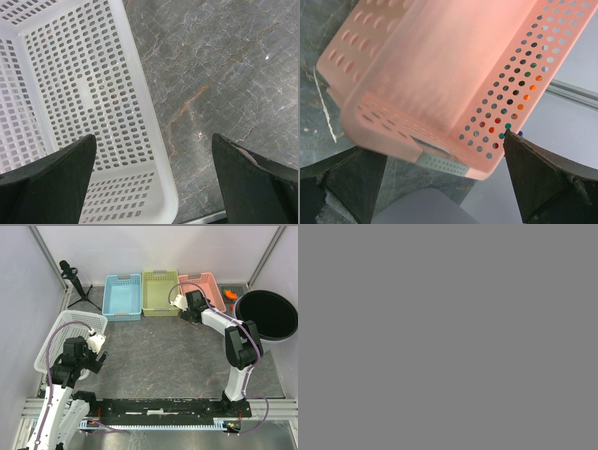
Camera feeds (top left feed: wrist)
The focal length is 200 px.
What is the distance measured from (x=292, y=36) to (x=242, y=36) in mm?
56

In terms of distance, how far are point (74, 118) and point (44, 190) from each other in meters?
0.268

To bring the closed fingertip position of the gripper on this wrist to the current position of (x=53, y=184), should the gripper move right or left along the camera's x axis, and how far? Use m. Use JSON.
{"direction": "left", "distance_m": 0.044}

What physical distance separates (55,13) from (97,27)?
75 mm

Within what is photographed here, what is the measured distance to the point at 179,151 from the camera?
291 mm

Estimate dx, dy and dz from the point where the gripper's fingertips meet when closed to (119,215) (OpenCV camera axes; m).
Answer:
(-0.037, 0.100, 0.083)

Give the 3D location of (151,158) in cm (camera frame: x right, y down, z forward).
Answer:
(0.4, 7.0, 30.5)

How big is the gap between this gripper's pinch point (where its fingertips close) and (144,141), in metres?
0.155

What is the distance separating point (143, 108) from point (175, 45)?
0.130m

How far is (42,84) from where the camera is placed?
0.351m

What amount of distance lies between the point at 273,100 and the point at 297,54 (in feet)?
0.195

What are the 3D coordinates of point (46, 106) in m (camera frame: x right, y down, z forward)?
(-0.176, -0.009, 0.349)

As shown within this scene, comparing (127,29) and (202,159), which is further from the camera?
(202,159)

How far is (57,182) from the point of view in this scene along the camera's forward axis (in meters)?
0.091

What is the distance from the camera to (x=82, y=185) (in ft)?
0.397

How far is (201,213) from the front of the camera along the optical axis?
293 mm

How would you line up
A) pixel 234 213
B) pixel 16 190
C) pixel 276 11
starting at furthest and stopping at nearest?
pixel 276 11, pixel 234 213, pixel 16 190

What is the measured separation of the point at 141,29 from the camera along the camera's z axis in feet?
0.942

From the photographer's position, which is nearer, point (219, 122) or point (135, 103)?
point (219, 122)

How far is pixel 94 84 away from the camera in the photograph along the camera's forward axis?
316 millimetres

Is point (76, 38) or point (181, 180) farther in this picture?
point (76, 38)

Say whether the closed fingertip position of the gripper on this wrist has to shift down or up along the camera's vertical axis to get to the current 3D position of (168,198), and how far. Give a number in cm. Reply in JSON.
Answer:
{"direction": "down", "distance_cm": 6.4}

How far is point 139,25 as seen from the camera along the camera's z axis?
0.287 m

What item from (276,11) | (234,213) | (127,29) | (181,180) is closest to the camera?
(234,213)

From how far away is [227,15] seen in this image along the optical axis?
0.819 ft

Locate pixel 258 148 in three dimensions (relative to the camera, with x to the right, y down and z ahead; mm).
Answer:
(143, 47, 257)

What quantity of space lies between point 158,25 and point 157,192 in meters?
0.219
